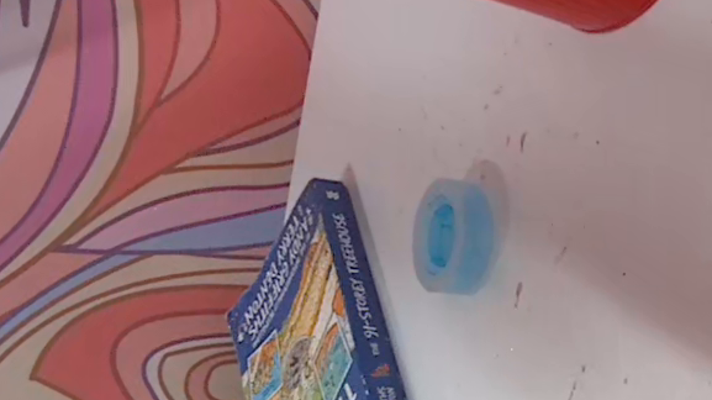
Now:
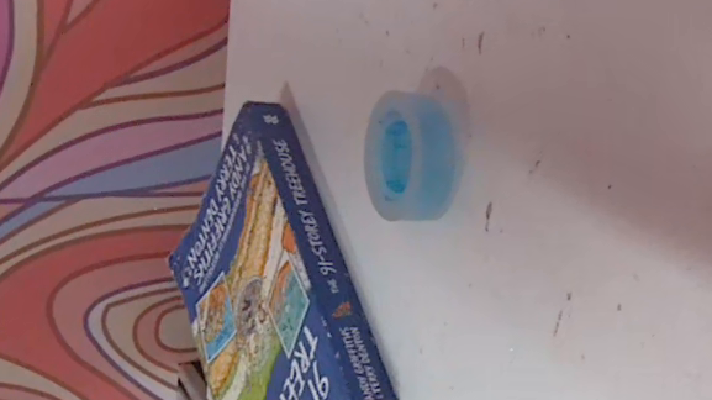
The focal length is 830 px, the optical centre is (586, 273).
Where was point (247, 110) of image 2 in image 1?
[312, 185]
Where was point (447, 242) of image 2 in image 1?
[479, 315]
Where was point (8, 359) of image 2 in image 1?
[70, 397]
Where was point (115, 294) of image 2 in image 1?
[173, 345]
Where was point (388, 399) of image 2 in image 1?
out of view
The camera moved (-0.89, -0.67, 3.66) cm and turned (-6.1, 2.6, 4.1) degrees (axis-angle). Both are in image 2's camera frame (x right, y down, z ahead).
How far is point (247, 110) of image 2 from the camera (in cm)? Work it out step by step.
Match in image 1: (312, 185)
Lens distortion: small, but non-square pixels can throw off triangulation
Depth by eye ~ 46.8 cm
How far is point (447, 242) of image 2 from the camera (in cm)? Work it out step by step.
Match in image 1: (479, 315)
Lens distortion: small
With the camera's turn undone = (479, 315) rotated by (6.1, -2.6, -4.1) degrees = (441, 236)
Shift in x = 441 - 447 = -6 px, too small to triangulate
Depth by eye ~ 35.6 cm
